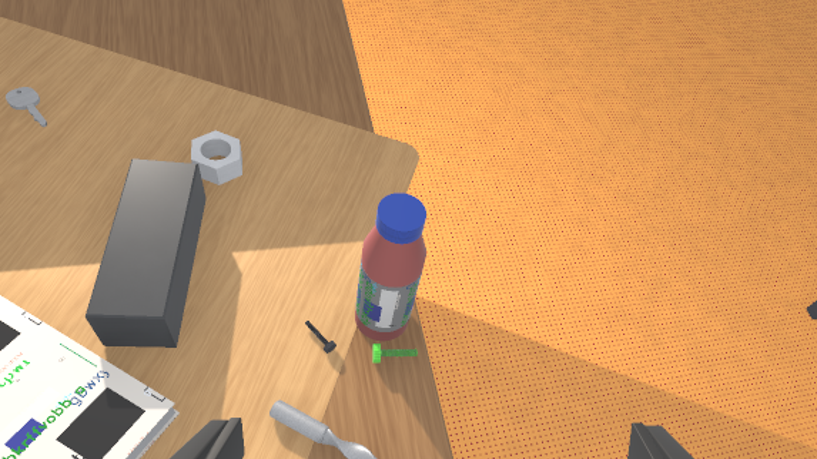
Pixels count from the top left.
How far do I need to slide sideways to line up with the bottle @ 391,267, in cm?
3.3 cm to the left, roughly.
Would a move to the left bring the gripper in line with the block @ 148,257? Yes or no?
Yes.
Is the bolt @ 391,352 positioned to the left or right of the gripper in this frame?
Left!
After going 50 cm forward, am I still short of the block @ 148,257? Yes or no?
No.
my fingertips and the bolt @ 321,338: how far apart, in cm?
Something like 34.5 cm.
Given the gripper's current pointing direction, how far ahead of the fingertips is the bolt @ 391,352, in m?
Approx. 0.311 m.
